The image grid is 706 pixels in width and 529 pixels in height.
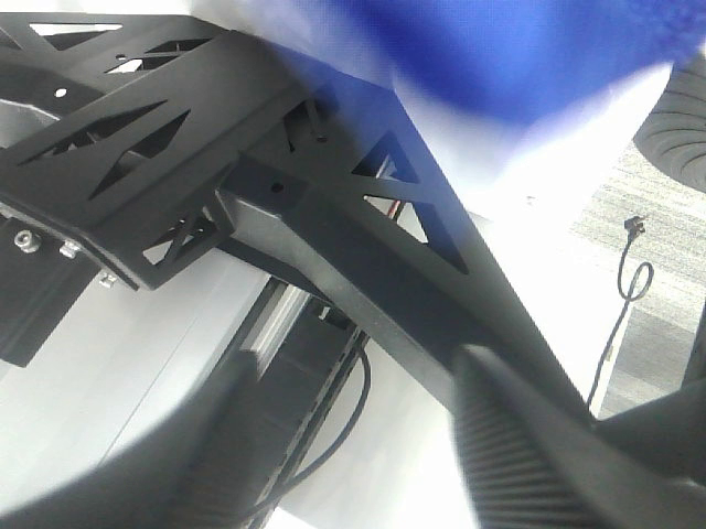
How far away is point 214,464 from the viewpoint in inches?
3.49

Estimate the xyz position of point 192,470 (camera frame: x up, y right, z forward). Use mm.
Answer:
(-31, -22, 77)

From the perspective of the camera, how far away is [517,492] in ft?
0.27

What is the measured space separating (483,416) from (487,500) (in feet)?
0.05

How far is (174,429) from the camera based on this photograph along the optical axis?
85 mm

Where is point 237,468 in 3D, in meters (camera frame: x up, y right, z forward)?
(-0.042, -0.021, 0.103)

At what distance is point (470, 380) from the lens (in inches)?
4.19

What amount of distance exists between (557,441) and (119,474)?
0.06 meters

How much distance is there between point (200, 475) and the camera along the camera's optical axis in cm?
8.1

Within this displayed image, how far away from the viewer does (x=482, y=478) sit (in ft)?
0.33

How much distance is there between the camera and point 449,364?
139 mm

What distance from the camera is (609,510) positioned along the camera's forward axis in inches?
2.49

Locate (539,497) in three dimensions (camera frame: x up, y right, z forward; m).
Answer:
(-0.034, 0.025, 0.074)

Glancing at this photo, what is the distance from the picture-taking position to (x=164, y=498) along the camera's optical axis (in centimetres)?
6.6
